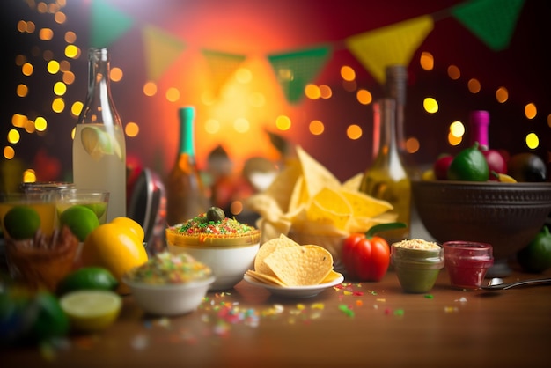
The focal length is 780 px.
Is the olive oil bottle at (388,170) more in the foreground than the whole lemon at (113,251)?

no

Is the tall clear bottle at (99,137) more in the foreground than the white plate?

no

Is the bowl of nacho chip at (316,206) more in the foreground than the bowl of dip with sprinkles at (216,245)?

no

